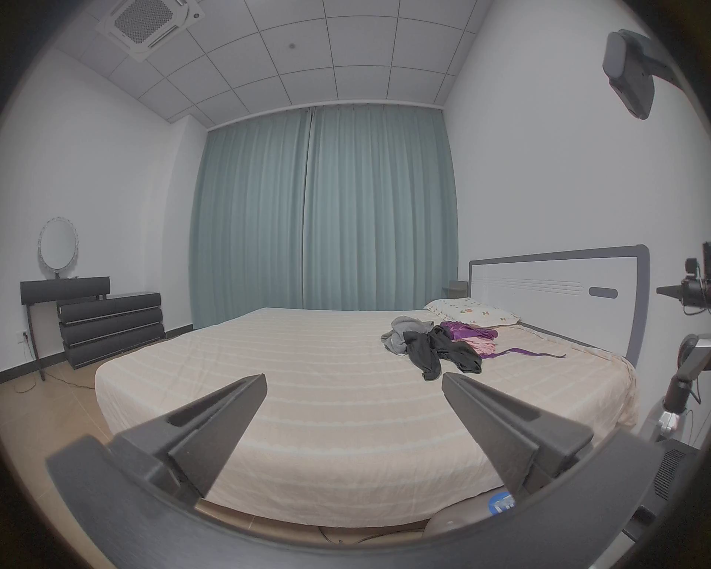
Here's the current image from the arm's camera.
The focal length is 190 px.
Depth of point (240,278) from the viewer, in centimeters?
Around 205.4 cm.
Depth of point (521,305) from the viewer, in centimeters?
Around 97.6 cm.
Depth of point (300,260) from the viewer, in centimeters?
Around 200.8 cm.
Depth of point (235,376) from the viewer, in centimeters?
Around 51.8 cm.
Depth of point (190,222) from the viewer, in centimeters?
Around 201.5 cm.
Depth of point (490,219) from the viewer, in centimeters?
Around 134.7 cm.
